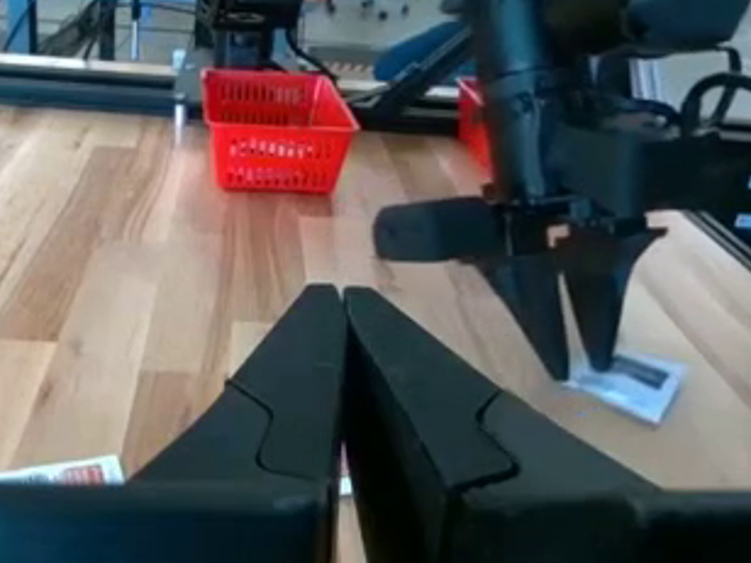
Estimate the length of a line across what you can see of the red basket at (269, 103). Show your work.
Actual size ≈ 10.6 cm
Edge pixels: (210, 128), (352, 135)
Size in the image = sqrt((352 - 210)^2 + (135 - 128)^2) = 142 px
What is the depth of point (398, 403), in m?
0.074
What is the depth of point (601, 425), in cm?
37.8
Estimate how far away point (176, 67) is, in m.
0.852
